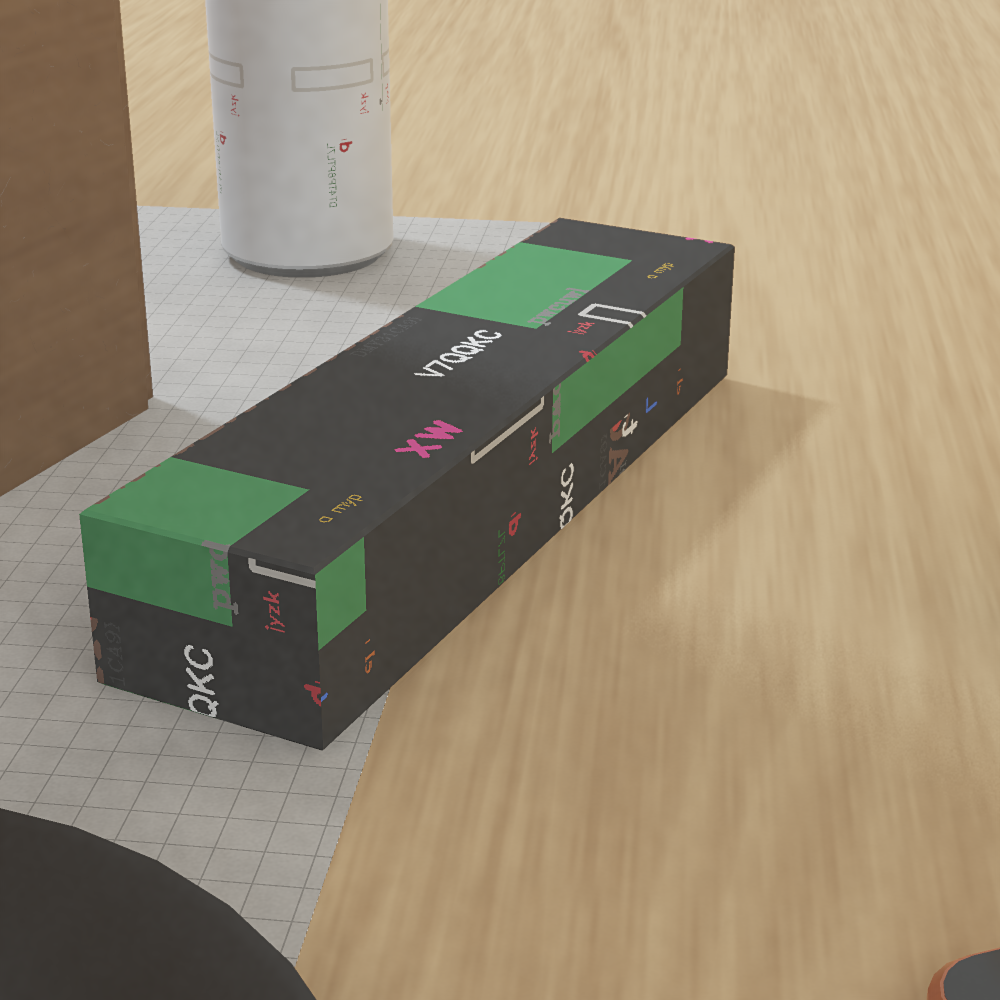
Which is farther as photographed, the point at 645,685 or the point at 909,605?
the point at 909,605

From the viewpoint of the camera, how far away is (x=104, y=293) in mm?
442

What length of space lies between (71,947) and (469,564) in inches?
5.13

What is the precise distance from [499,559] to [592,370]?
0.167 ft

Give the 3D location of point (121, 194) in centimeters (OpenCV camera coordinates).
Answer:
(-9.0, -7.2, 44.1)

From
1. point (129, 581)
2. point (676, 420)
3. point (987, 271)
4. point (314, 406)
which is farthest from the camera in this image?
point (987, 271)

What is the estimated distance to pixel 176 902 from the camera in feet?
0.854

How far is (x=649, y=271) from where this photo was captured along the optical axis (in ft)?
1.483

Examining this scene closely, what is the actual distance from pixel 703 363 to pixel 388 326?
9.2 centimetres

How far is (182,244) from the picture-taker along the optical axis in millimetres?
587

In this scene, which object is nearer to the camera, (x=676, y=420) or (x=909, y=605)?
(x=909, y=605)

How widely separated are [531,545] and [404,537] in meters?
0.059

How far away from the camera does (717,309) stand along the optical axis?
47.0 cm

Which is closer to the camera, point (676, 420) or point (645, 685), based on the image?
point (645, 685)

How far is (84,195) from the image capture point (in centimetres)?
42.8

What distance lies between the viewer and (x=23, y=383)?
42.2 centimetres

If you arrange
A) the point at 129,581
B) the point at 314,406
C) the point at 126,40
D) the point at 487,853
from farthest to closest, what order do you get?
the point at 126,40, the point at 314,406, the point at 129,581, the point at 487,853

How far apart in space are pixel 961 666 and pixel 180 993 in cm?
17.3

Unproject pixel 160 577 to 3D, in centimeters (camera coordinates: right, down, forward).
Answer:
(-6.0, 1.4, 33.0)

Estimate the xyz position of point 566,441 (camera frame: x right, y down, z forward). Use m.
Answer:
(0.014, -0.013, 0.399)

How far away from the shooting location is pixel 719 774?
32.4 cm

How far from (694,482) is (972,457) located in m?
0.069

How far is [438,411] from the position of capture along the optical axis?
0.374m
